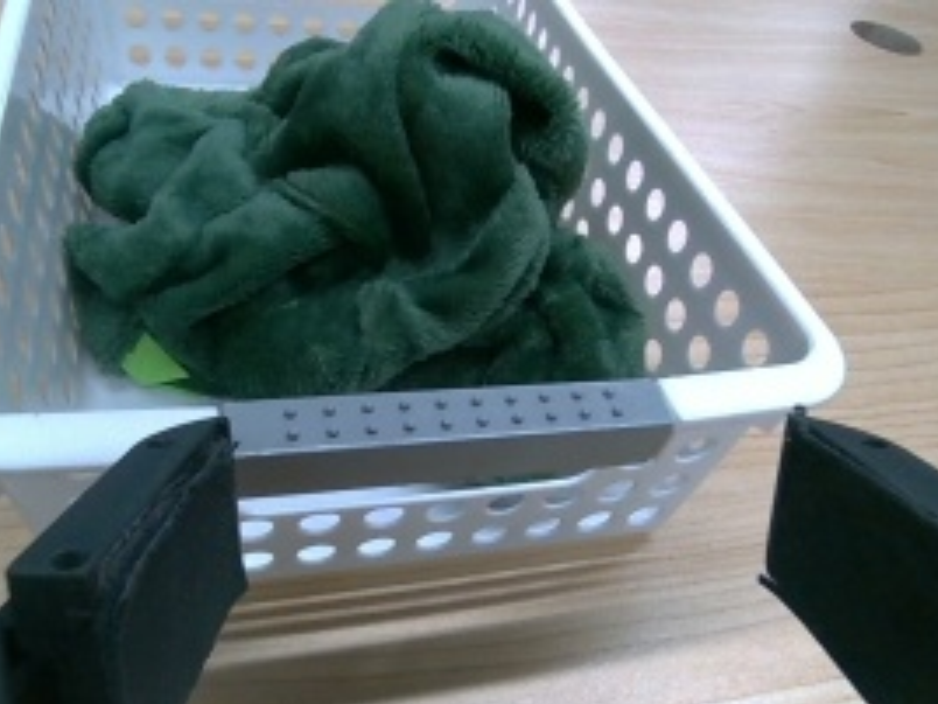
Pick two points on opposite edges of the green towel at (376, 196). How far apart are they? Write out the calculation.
True size: about 13.5 cm
Edges: (111, 211), (575, 186)
Apparent size = sqrt((575 - 111)^2 + (211 - 186)^2) = 465 px
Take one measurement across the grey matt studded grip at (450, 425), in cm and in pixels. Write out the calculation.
True size: about 1.7 cm
Edges: (448, 391), (454, 482)
Apparent size = sqrt((454 - 448)^2 + (482 - 391)^2) = 91 px
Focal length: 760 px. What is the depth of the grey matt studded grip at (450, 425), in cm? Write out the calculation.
Depth = focal length * true size / apparent size = 760 * 1.7 / 91 = 14.2 cm
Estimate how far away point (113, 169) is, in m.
0.220
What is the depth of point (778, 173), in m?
0.361
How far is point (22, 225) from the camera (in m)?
0.172
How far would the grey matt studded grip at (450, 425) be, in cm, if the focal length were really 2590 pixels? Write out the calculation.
Depth = focal length * true size / apparent size = 2590 * 1.7 / 91 = 48.4 cm
